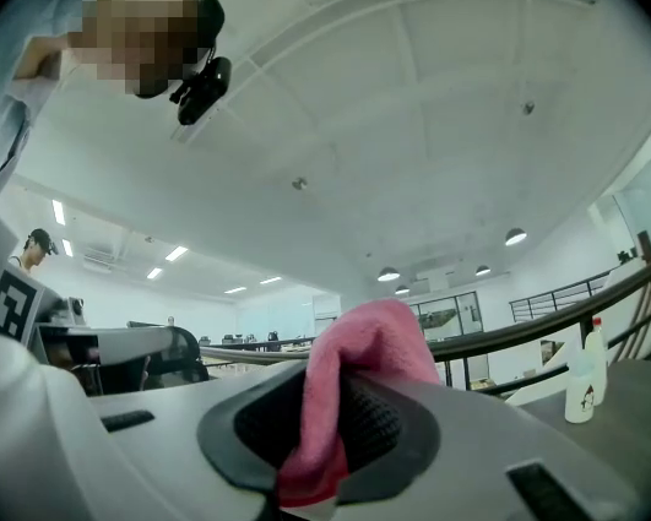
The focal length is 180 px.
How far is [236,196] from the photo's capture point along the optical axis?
2.535m

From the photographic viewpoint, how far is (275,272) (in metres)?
3.086

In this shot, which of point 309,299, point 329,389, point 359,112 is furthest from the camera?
point 309,299

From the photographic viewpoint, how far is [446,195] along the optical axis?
3.315 m

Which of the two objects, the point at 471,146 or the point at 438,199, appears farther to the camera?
the point at 438,199

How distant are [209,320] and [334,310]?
4.394m

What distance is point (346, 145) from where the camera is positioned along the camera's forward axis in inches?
95.45

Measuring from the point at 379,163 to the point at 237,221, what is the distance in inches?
93.56

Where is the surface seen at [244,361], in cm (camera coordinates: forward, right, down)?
(107.5, -54.2, 67.0)

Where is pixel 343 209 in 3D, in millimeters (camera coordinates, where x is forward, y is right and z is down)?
(3675, 373, -1049)

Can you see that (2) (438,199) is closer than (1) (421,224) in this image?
Yes

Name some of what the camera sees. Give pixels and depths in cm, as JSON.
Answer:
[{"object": "cloth", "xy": [358, 353], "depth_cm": 8.9}]

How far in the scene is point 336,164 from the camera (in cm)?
274.0

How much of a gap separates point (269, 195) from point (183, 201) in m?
1.463

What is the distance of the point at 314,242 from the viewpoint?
4.097 meters

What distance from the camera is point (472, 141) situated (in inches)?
86.63

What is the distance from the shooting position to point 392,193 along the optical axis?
332.6 cm

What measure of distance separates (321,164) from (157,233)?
242.5 cm
